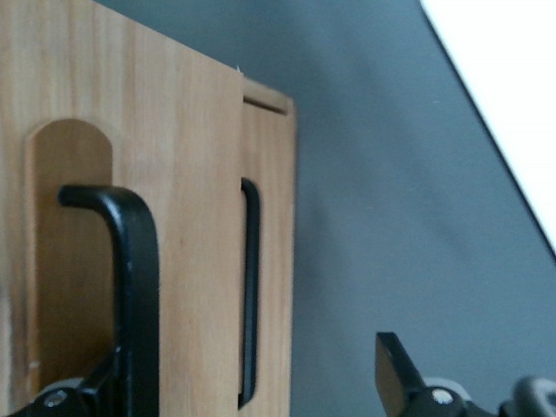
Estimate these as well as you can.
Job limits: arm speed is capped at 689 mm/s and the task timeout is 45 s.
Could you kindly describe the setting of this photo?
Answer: It shows light wooden cabinetry against a plain grey-blue background, with a bright white area at the upper right.
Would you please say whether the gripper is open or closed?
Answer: It looks open.
Where along the depth axis is the surface at [426, 218], counting from the camera? A rough figure will do.
Answer: 335 millimetres
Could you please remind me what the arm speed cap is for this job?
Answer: The arm speed is capped at 689 mm/s.
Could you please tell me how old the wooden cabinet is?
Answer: Can't tell from the photo.
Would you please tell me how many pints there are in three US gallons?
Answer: There are 24 US pints in three US gallons.
